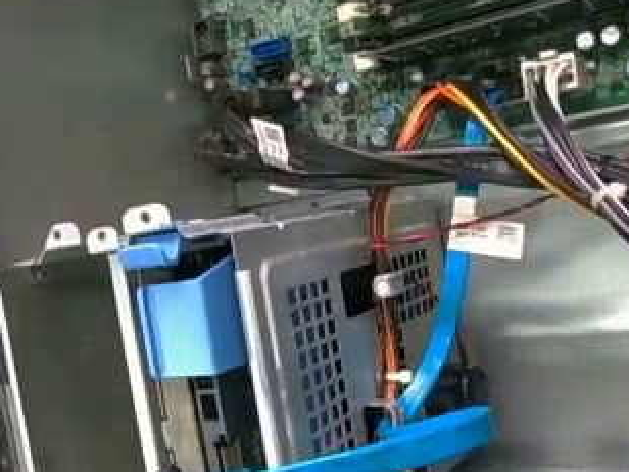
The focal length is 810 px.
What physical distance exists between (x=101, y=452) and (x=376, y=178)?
0.447ft

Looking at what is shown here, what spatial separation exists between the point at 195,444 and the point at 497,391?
0.16m

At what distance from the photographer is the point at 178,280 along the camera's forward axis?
0.740 ft

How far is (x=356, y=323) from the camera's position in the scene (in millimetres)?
272

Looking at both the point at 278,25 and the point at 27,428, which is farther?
the point at 278,25

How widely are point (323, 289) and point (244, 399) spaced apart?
0.05 metres

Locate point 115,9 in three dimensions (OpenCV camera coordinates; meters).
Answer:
(-0.081, -0.092, 0.329)

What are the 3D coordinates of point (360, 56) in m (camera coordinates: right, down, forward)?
(0.018, -0.068, 0.310)

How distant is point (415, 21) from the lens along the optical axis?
319 millimetres

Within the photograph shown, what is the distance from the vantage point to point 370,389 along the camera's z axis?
0.902ft

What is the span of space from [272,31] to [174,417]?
19.3 centimetres

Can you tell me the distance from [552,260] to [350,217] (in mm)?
98

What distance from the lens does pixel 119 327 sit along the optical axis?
312mm

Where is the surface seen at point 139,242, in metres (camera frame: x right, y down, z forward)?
(-0.049, 0.002, 0.226)

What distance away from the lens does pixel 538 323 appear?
332 millimetres

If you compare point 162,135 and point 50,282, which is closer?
point 50,282

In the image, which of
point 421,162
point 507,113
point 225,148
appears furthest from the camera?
point 225,148

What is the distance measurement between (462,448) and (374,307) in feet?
0.33

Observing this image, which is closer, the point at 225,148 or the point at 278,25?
the point at 225,148

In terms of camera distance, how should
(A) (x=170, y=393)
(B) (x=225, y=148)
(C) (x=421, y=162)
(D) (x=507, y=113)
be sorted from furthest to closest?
1. (B) (x=225, y=148)
2. (D) (x=507, y=113)
3. (C) (x=421, y=162)
4. (A) (x=170, y=393)

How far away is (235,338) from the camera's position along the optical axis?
0.22 meters

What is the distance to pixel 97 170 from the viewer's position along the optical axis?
30.6 centimetres

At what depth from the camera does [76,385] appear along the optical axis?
27.7cm
